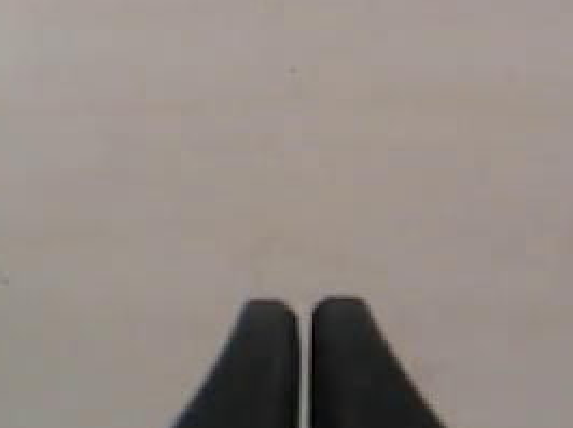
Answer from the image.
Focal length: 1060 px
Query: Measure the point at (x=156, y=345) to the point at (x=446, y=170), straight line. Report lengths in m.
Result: 0.141
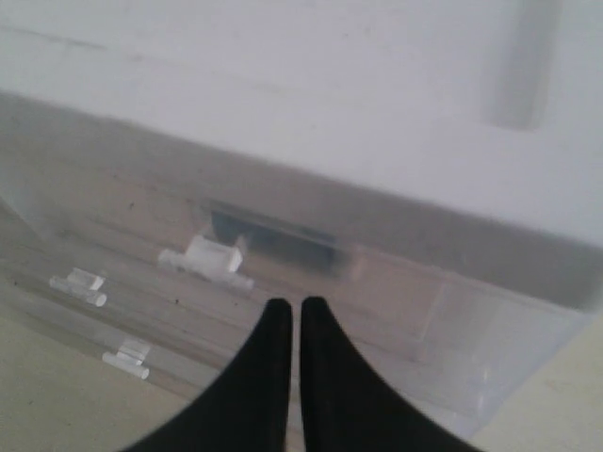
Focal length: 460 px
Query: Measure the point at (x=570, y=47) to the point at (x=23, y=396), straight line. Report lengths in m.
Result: 0.340
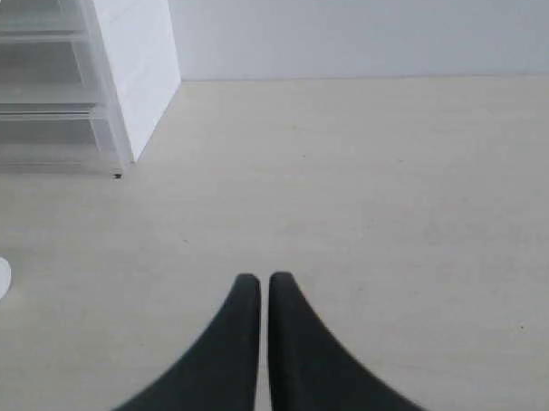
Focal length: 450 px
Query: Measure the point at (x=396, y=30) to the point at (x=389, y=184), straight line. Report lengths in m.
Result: 0.283
